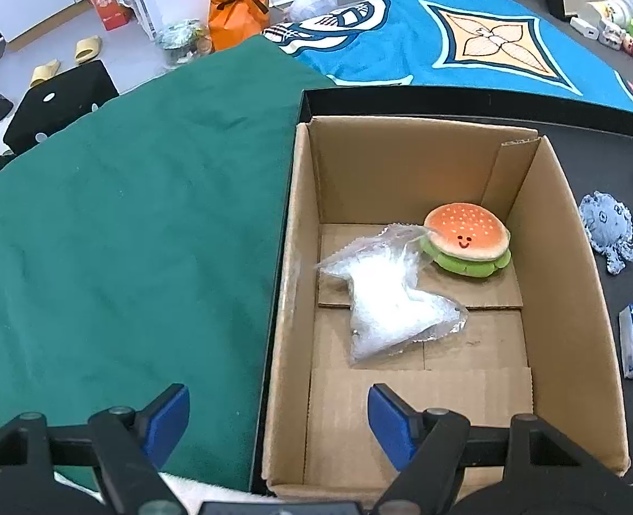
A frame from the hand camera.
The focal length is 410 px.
line length the burger plush at (467, 247) to the blue patterned blanket at (450, 36) (centimetres): 35.3
camera depth of the burger plush at (467, 247) (centimetres): 24.2
distance camera to the green sheet at (76, 255) (centimetres): 32.4
the cardboard box at (560, 233) depth (centimetres): 19.6
estimated depth of the blue patterned blanket at (450, 36) (centimetres): 44.9
camera depth of the surface at (23, 182) (centimetres): 38.6
